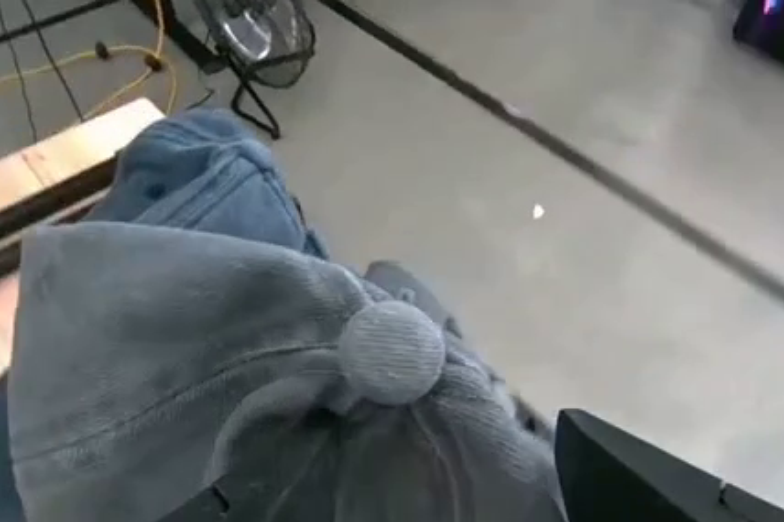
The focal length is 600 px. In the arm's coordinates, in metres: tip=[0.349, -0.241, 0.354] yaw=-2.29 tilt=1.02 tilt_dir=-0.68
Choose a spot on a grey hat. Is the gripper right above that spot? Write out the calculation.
Grey hat: pixel (198, 336)
Going straight down, the gripper lands at: (457, 432)
Offset right in the picture ≈ -0.050 m
Offset up in the picture ≈ 0.020 m
Picture right, in the arm's axes = (cos(yaw), sin(yaw)) = (cos(-2.29), sin(-2.29)) = (-0.659, -0.752)
Picture up, in the arm's axes = (-sin(yaw), cos(yaw)) = (0.752, -0.659)
Move = offset right · picture right + offset up · picture up = -0.050 · (-0.659, -0.752) + 0.020 · (0.752, -0.659) = (0.048, 0.024) m
Goal = tip + move = (0.349, -0.241) + (0.048, 0.024) = (0.397, -0.217) m
Length of the move = √(0.048² + 0.024²) = 0.054 m
Lined up (within 0.02 m)? 0.054 ≥ 0.02, so no
